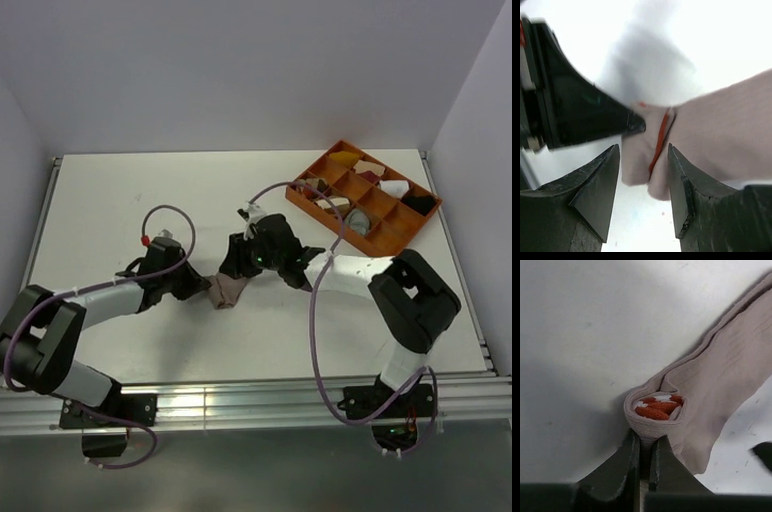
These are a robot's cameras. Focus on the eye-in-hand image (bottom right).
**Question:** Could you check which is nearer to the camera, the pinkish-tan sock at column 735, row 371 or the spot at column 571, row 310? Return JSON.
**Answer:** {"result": "spot at column 571, row 310"}

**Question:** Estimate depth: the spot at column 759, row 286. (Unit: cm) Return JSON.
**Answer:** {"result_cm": 18.7}

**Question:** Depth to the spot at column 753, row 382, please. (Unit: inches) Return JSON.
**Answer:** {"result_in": 9.0}

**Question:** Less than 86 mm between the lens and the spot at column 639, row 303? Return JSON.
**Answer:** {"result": false}

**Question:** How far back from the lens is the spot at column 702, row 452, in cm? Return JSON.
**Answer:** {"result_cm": 20.4}

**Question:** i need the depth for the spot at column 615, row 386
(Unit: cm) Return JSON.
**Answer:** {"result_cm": 14.9}

